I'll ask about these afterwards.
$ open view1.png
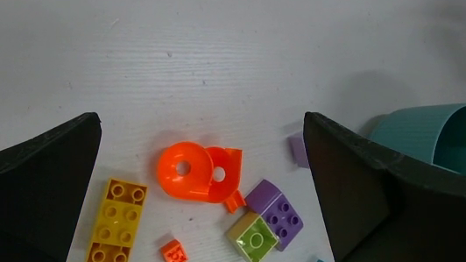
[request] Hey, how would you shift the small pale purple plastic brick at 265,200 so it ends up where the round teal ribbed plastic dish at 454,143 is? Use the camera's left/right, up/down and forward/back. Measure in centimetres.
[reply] Right 19.9 cm, up 4.5 cm, forward 3.5 cm
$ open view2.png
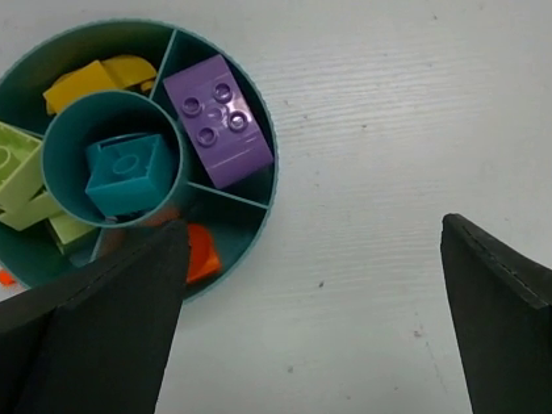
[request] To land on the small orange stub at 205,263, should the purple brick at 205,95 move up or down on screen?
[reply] Down
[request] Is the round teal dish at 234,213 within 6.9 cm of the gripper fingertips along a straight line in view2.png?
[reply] No
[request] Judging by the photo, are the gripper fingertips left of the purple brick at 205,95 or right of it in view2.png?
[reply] Right
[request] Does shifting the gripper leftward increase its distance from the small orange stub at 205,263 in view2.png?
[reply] No
